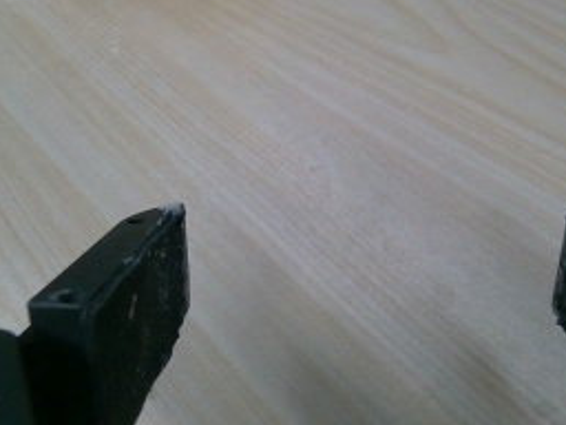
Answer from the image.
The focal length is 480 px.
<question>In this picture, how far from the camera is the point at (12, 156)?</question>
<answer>17.5 cm</answer>
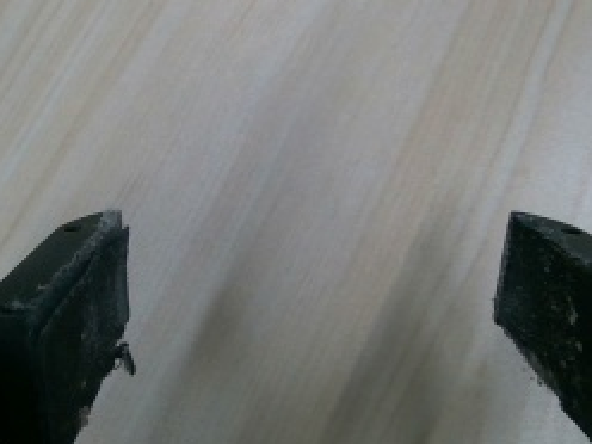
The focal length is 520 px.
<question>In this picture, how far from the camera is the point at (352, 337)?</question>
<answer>12.7 cm</answer>
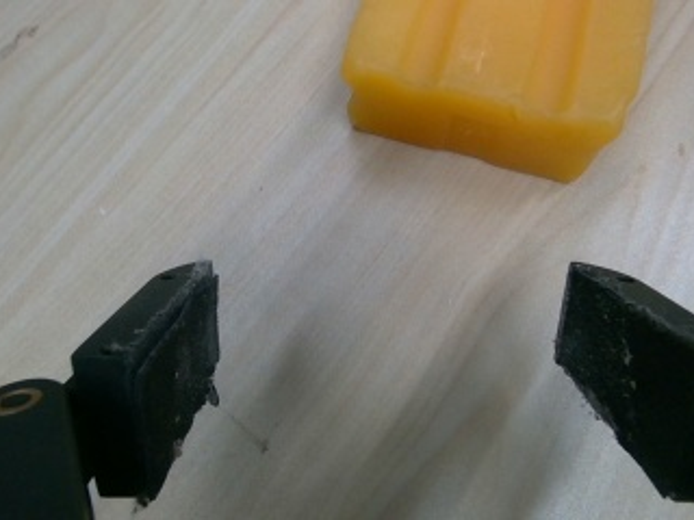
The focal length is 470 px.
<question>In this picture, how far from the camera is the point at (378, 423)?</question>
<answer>12.1 cm</answer>
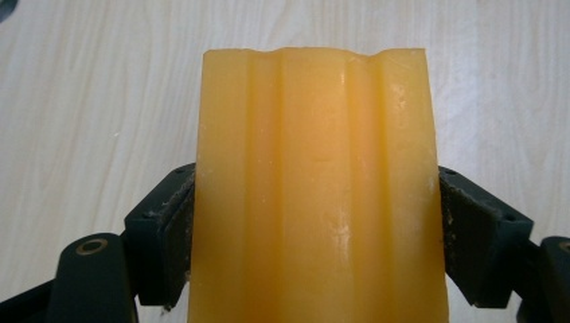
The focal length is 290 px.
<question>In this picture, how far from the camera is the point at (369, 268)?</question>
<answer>7.7 cm</answer>
